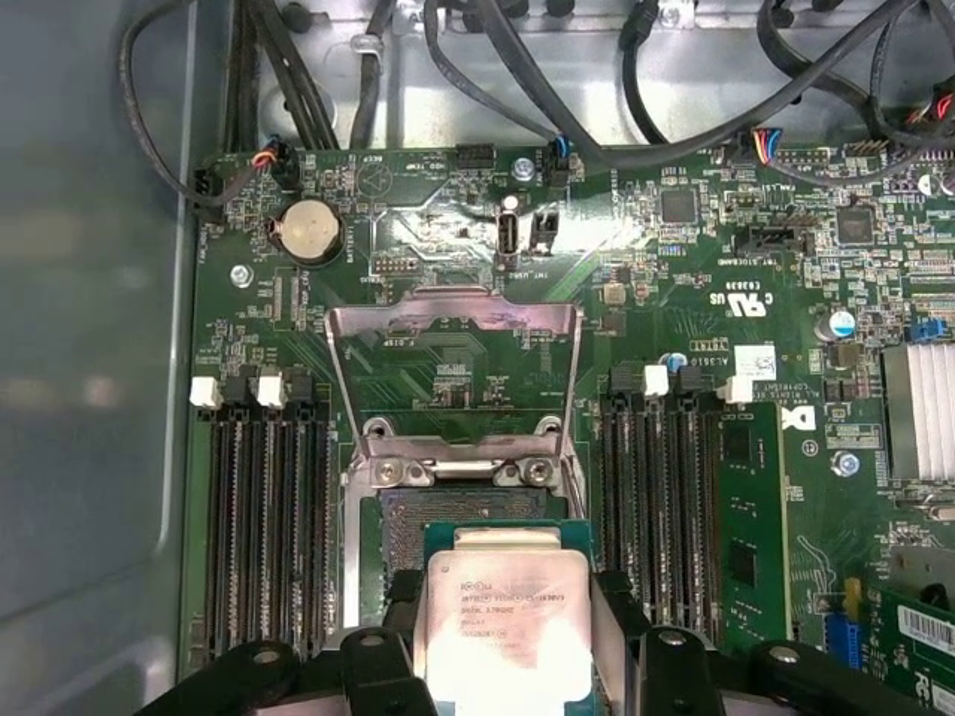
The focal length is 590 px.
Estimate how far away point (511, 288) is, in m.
0.195
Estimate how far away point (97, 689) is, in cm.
15.2
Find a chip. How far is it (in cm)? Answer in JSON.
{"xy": [854, 220], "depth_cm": 19.5}
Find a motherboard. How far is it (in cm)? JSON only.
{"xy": [651, 354], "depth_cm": 19.2}
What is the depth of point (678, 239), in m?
0.196
